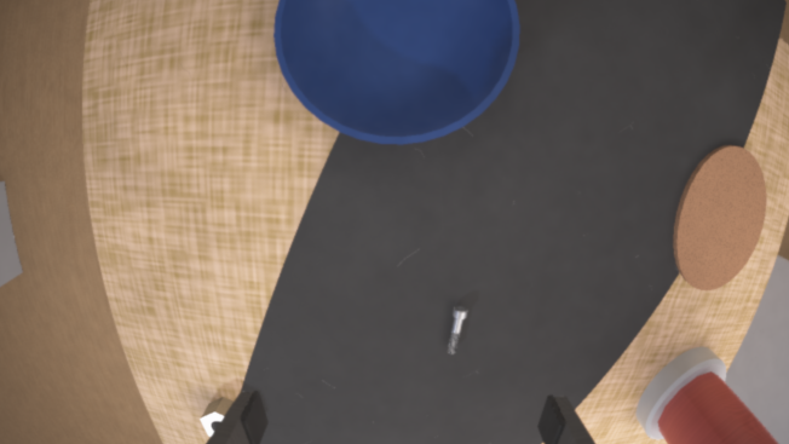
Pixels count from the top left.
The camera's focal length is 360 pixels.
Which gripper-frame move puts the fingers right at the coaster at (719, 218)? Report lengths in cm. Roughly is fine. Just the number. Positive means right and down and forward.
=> 21, -5, 9
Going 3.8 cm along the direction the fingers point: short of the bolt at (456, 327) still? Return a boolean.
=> True
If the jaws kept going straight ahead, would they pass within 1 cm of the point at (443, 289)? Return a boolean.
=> False
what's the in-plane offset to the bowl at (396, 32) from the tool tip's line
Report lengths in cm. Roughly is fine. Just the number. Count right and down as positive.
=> 0, -13
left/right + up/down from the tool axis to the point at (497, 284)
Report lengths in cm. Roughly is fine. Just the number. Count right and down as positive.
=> 5, 0
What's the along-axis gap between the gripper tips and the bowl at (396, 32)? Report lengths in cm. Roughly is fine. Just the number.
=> 8
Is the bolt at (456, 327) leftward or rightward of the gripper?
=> right
